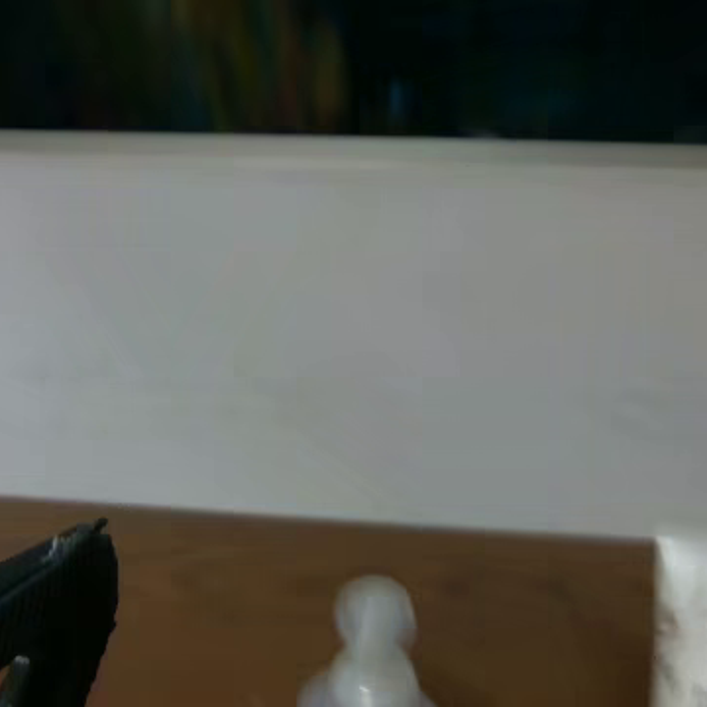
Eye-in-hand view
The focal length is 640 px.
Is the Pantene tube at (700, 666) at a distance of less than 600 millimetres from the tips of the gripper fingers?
yes
